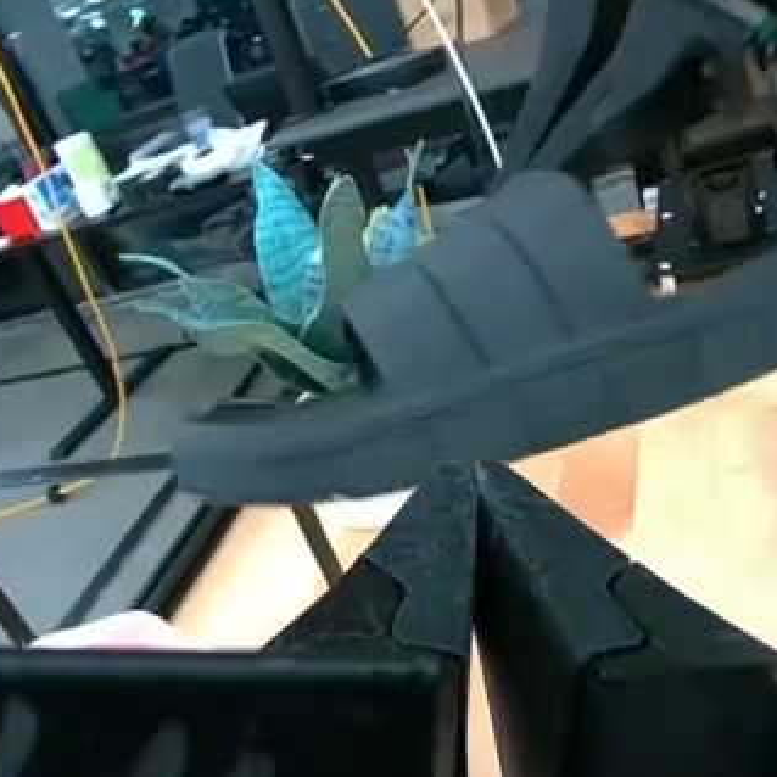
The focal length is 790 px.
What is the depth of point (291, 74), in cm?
115.9
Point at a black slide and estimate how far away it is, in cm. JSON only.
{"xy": [524, 351], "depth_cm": 20.6}
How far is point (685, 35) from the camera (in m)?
0.208
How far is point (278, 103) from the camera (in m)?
2.494
